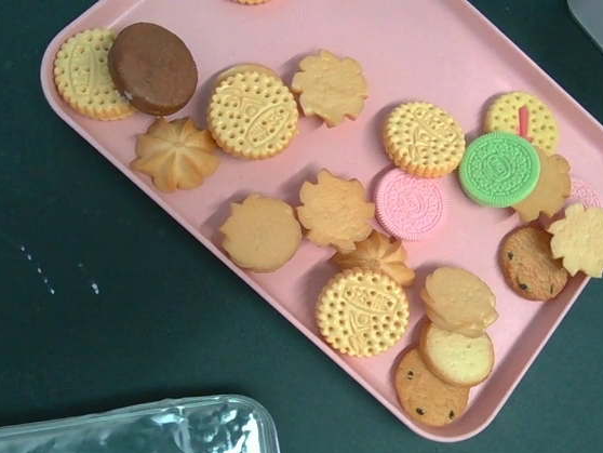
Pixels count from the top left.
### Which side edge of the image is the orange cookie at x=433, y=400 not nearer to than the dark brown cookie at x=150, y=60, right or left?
left

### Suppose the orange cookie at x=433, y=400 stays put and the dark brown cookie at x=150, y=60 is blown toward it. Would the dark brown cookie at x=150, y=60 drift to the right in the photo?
yes

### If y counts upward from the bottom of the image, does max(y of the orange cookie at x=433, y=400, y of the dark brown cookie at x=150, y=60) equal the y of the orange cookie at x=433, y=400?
no

